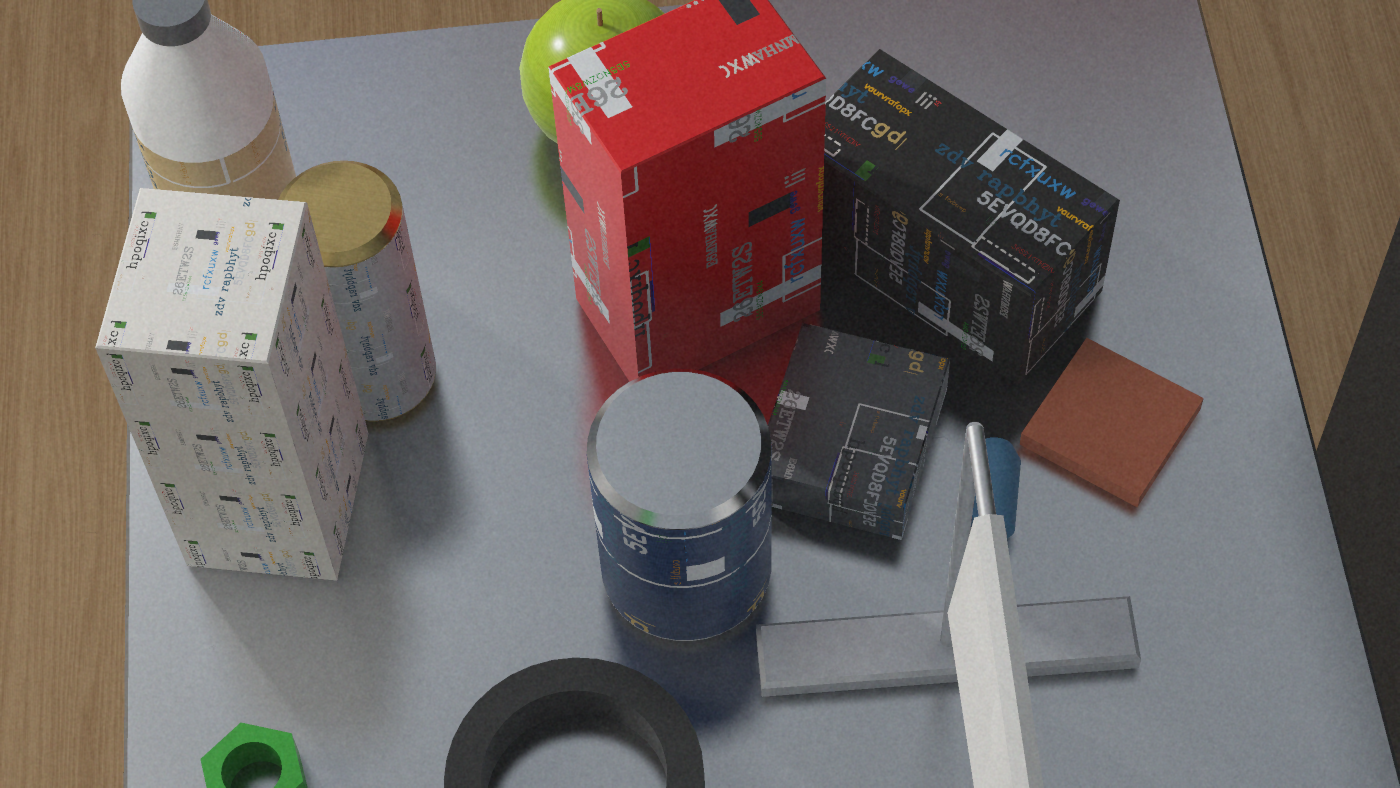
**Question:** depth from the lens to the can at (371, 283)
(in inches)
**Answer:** 43.0

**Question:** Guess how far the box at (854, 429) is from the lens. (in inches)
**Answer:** 45.1

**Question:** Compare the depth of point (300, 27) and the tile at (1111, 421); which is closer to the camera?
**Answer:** tile at (1111, 421)

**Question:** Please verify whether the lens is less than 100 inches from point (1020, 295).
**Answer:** yes

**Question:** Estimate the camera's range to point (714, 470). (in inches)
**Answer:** 41.1

